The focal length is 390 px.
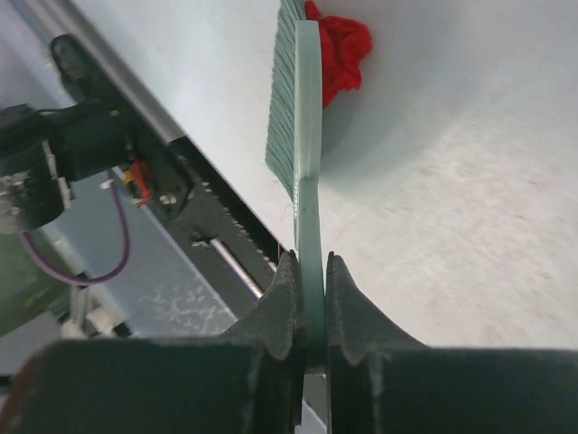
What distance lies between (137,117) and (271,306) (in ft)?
1.088

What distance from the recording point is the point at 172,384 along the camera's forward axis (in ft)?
0.106

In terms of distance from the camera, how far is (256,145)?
0.293m

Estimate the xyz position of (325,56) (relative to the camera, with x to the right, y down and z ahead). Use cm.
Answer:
(1.9, -8.3, 20.0)

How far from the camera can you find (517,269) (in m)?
0.202

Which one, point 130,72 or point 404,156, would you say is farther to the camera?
point 130,72

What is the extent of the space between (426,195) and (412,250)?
42 millimetres

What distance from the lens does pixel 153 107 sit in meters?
0.370

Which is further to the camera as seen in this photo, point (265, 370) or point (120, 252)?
point (120, 252)

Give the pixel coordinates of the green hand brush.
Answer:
(295, 117)

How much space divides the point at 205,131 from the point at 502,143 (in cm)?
22.8

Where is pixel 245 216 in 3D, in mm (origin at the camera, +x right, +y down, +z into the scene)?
(-38, 0, 352)

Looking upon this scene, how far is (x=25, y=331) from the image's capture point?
1.900 m

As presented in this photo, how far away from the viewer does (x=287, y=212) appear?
1.001ft

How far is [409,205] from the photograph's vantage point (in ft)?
0.751

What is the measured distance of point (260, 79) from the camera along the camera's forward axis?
0.857ft

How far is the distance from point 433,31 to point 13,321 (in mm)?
2247

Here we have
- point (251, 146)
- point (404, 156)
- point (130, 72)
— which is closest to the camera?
point (404, 156)
